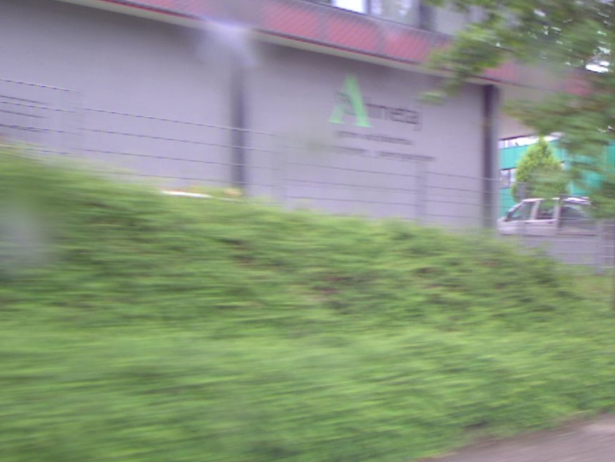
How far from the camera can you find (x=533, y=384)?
6429 mm

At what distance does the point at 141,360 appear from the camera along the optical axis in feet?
15.9

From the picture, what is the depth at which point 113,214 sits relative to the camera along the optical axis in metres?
6.65

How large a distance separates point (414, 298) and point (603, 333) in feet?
6.87

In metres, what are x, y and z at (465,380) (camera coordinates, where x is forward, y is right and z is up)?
(6.00, 1.28, -1.15)

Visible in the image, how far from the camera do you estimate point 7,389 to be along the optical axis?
435 cm

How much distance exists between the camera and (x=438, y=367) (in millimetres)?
6156

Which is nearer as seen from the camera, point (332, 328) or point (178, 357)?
point (178, 357)

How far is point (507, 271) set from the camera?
9.59 meters

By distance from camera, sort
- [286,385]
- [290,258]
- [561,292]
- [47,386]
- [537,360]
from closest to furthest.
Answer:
[47,386], [286,385], [537,360], [290,258], [561,292]

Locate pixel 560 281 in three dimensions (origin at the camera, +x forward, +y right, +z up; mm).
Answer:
(10317, 3547, -672)

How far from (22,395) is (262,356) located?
1606 millimetres

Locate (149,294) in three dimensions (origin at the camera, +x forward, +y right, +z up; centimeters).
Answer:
(612, -121, -48)

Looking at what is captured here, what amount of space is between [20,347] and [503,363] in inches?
152

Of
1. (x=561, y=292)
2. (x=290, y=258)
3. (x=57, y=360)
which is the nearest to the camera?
(x=57, y=360)

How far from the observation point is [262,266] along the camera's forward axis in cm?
712

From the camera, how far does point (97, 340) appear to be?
5.28 m

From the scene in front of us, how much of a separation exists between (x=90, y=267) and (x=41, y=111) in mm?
5824

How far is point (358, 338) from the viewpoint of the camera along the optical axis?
6.35 metres

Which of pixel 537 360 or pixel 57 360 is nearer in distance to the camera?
pixel 57 360

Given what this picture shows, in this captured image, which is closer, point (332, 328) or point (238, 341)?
point (238, 341)

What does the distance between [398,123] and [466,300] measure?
694 centimetres

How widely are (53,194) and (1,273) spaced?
2.91 feet
